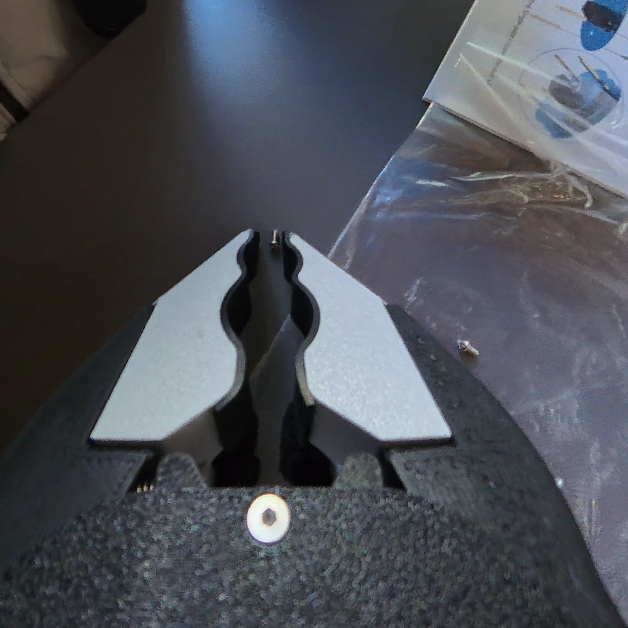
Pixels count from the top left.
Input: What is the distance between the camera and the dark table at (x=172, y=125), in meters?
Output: 0.147 m.
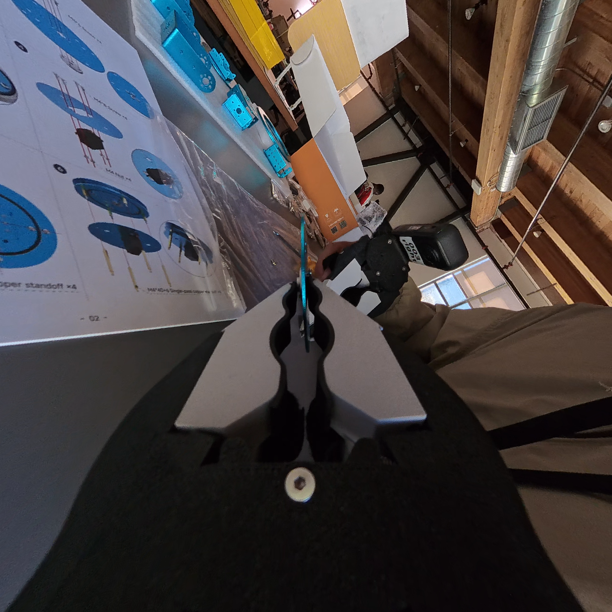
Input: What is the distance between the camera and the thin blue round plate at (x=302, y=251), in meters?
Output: 0.119 m.
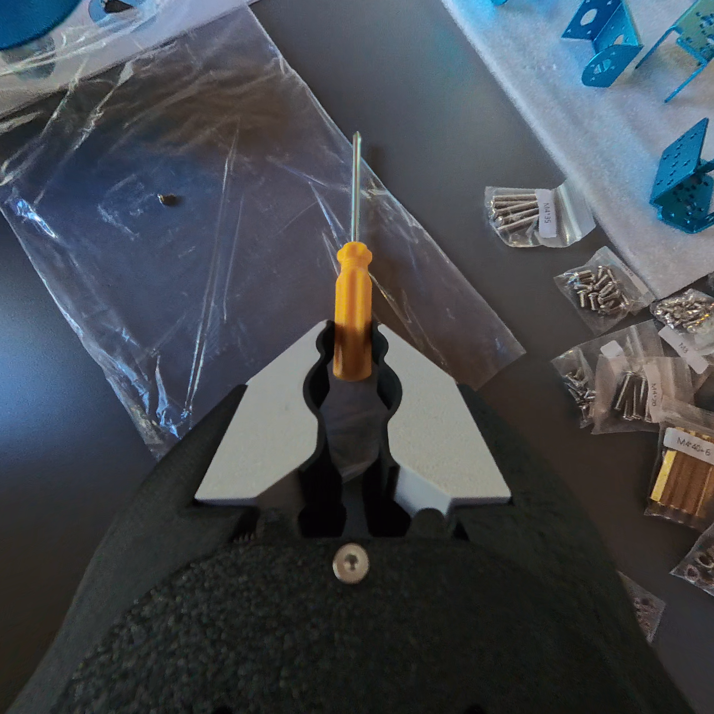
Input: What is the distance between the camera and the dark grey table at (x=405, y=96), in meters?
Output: 0.191 m.
